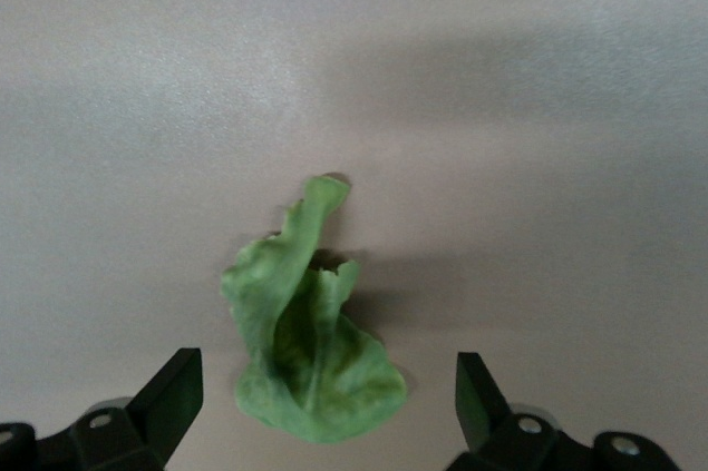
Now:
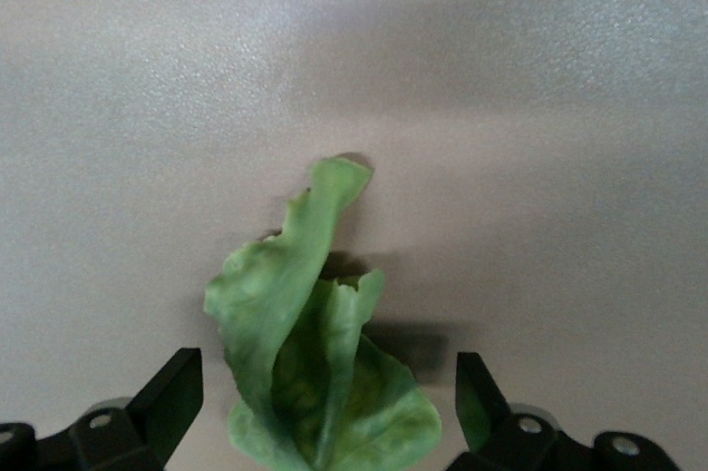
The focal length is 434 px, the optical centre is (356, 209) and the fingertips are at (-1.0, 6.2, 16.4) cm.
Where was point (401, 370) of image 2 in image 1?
[374, 344]
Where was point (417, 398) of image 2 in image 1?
[387, 368]
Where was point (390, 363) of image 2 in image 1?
[365, 338]
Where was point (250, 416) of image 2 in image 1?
[253, 380]
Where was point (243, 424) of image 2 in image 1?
[248, 387]
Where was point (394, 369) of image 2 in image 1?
[368, 343]
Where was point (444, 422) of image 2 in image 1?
[409, 390]
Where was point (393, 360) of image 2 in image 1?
[367, 335]
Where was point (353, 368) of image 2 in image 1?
[335, 337]
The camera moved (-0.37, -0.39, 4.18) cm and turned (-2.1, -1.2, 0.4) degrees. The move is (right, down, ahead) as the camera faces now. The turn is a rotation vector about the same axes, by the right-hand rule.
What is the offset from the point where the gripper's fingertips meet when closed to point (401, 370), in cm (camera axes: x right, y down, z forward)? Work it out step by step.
Match in image 1: (374, 344)
Lens distortion: small
Without the rotation = (374, 344) rotated by (2.1, 1.2, -0.4) degrees = (384, 327)
Disparity in y = 327 - 370 = -43 px
Pixels from centre = 327 - 209 = 118 px
Depth = (focal length * move down - pixels from centre * move ahead) / disparity = (434 * (-0.39) - 118 * 4.18) / (-43) = (-169.26 - 493.24) / (-43) = -662.5 / (-43) = 15.4 cm
Right of the camera = (x - centre x) * depth / focal length = (401 - 356) * 15.4 / 434 = 1.6 cm
Down from the camera = (y - centre y) * depth / focal length = (370 - 209) * 15.4 / 434 = 5.7 cm
From the fingertips = (right, down, depth) - fingertips = (1.6, 5.7, 15.4) - (-1.0, 6.2, 16.4) = (2.6, -0.5, -1.0) cm
Between the fingers? maybe
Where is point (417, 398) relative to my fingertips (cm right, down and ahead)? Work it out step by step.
Match in image 1: (387, 368)
Lens distortion: small
Without the rotation = (387, 368) rotated by (2.1, 1.2, -0.4) degrees = (397, 350)
Disparity in y = 350 - 398 = -48 px
Pixels from centre = 350 - 209 = 141 px
Depth = (focal length * move down - pixels from centre * move ahead) / disparity = (434 * (-0.39) - 141 * 4.18) / (-48) = (-169.26 - 589.38) / (-48) = -758.64 / (-48) = 15.8 cm
Right of the camera = (x - centre x) * depth / focal length = (417 - 356) * 15.8 / 434 = 2.2 cm
Down from the camera = (y - centre y) * depth / focal length = (398 - 209) * 15.8 / 434 = 6.9 cm
From the fingertips = (right, down, depth) - fingertips = (2.2, 6.9, 15.8) - (-1.0, 6.2, 16.4) = (3.2, 0.7, -0.6) cm
Between the fingers? maybe
